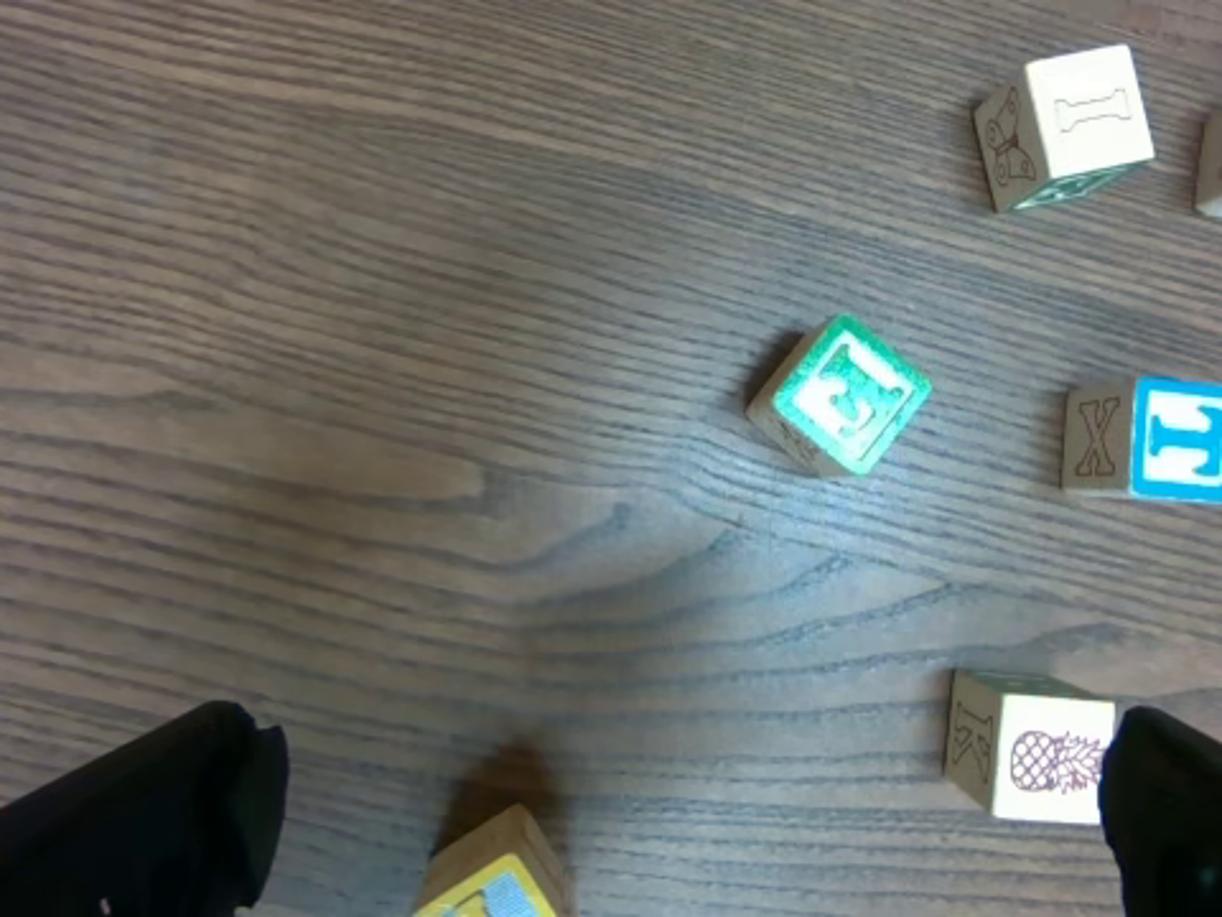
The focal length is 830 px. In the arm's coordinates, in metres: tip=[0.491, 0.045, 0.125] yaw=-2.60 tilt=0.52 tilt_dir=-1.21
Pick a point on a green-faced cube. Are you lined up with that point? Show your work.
Green-faced cube: pixel (841, 398)
Going straight down, the gripper lands at: (608, 614)
Error right in the picture ≈ 0.055 m
Error up in the picture ≈ 0.056 m
Picture right, in the arm's axes = (cos(yaw), sin(yaw)) = (cos(-2.60), sin(-2.60)) = (-0.857, -0.516)
Picture up, in the arm's axes = (-sin(yaw), cos(yaw)) = (0.516, -0.857)
Move = error right · picture right + error up · picture up = 0.055 · (-0.857, -0.516) + 0.056 · (0.516, -0.857) = (-0.018, -0.076) m
Target = tip + move = (0.491, 0.045) + (-0.018, -0.076) = (0.473, -0.031) m
Distance to move = √((-0.018)² + (-0.076)²) = 0.078 m
Lined up (within 0.02 m)? 0.078 ≥ 0.02, so no
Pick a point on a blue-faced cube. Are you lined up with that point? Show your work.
Blue-faced cube: pixel (1151, 429)
Going straight down, the gripper lands at: (608, 614)
Error right in the picture ≈ 0.136 m
Error up in the picture ≈ 0.050 m
Picture right, in the arm's axes = (cos(yaw), sin(yaw)) = (cos(-2.60), sin(-2.60)) = (-0.857, -0.516)
Picture up, in the arm's axes = (-sin(yaw), cos(yaw)) = (0.516, -0.857)
Move = error right · picture right + error up · picture up = 0.136 · (-0.857, -0.516) + 0.050 · (0.516, -0.857) = (-0.091, -0.113) m
Target = tip + move = (0.491, 0.045) + (-0.091, -0.113) = (0.400, -0.068) m
Distance to move = √((-0.091)² + (-0.113)²) = 0.145 m
Lined up (within 0.02 m)? 0.145 ≥ 0.02, so no
